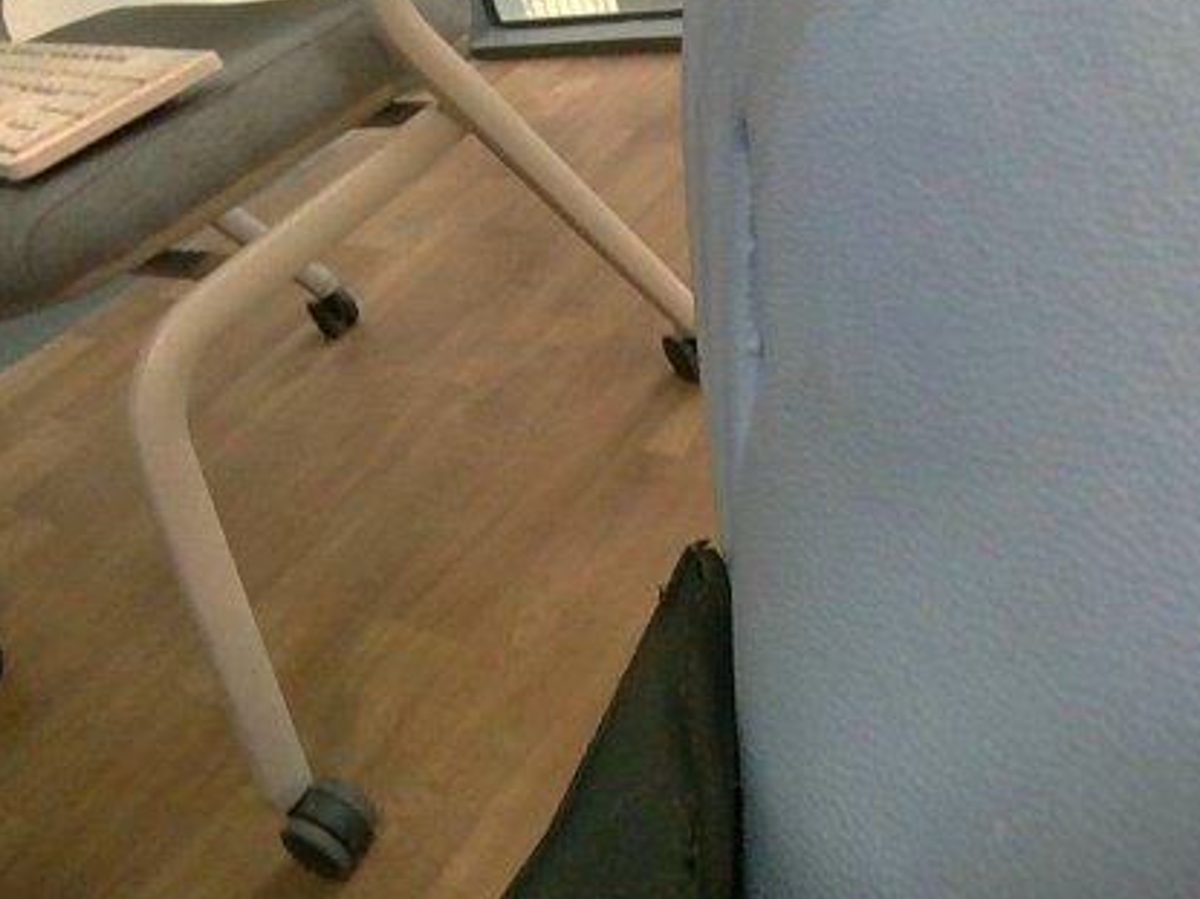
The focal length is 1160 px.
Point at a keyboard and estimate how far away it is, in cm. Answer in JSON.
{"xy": [15, 125], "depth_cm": 66.7}
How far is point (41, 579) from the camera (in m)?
1.075
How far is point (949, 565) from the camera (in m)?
0.064
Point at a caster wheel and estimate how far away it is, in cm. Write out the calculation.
Location: (331, 819)
Edges: (304, 866), (357, 787)
Apparent size = sqrt((357 - 304)^2 + (866 - 787)^2) = 95 px
Physical size: about 5.5 cm
Depth = focal length * physical size / apparent size = 1160 * 5.5 / 95 = 67.2 cm
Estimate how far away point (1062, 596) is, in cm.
5.9
